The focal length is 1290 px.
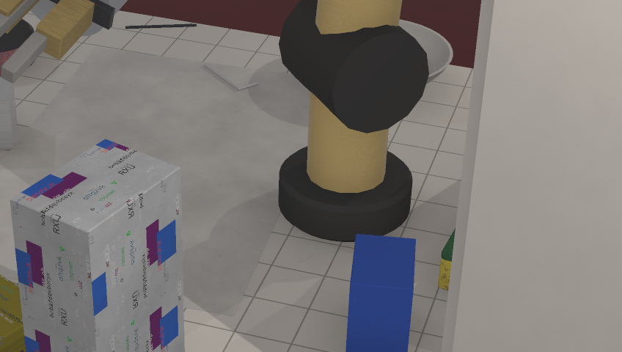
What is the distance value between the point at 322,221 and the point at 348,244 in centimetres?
3.0

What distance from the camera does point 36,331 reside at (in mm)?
837

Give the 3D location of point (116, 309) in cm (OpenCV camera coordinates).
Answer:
(-12.3, 8.4, 81.5)

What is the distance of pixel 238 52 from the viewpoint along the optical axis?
134.1 centimetres

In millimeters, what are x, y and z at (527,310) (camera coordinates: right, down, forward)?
(124, 77, 741)

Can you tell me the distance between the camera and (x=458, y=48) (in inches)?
114.47

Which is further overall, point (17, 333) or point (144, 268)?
point (17, 333)

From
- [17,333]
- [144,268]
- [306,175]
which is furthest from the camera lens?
[306,175]

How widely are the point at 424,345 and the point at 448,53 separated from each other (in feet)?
1.38

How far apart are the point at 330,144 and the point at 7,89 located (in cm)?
31.5

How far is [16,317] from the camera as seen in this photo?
91.8 cm

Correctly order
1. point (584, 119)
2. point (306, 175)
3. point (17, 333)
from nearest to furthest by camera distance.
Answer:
point (584, 119) < point (17, 333) < point (306, 175)

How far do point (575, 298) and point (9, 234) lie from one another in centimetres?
51.1

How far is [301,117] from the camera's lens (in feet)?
4.03

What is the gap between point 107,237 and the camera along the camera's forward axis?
2.564 ft

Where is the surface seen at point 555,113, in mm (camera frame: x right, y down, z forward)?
(127, -33, 673)

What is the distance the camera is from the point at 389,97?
1.00 metres

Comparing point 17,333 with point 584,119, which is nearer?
point 584,119

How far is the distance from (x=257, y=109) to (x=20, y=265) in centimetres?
46.0

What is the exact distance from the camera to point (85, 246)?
0.77 metres

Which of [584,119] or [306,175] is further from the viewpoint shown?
[306,175]

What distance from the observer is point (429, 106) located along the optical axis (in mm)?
1256

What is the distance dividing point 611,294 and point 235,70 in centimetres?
66.3
